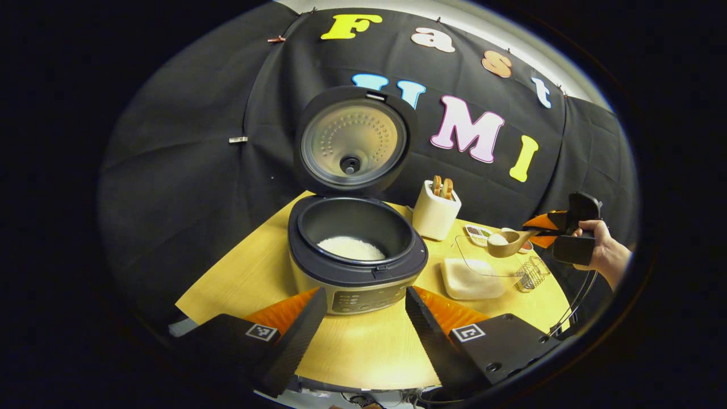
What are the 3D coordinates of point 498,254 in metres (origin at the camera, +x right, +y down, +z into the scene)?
(0.267, 0.105, 0.279)

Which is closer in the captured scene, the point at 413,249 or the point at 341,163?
the point at 413,249

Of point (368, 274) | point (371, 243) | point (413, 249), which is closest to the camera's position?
point (368, 274)

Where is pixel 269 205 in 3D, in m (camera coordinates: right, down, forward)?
(-0.520, -0.019, 0.896)

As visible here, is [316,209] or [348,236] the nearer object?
[316,209]

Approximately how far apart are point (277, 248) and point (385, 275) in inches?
12.59

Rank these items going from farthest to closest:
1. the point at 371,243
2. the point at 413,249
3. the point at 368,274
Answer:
the point at 371,243 → the point at 413,249 → the point at 368,274

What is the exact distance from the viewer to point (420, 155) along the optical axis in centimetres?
74.7

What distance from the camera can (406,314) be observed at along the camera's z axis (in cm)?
30.1

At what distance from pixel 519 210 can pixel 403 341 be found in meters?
1.023

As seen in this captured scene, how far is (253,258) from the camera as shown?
1.202 feet

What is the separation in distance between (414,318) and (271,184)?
93.9cm

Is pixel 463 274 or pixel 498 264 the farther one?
pixel 498 264

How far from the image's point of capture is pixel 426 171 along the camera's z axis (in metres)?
0.772

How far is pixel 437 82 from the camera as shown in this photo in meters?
0.576

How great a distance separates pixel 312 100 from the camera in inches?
9.34

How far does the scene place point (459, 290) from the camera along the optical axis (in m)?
0.339

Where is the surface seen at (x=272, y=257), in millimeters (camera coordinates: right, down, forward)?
(-226, 135, 389)

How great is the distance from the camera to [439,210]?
52.5 centimetres

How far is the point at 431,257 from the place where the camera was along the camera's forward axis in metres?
0.499

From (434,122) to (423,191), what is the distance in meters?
0.377

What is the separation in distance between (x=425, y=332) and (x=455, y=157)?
2.699ft

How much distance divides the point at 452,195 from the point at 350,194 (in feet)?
1.250
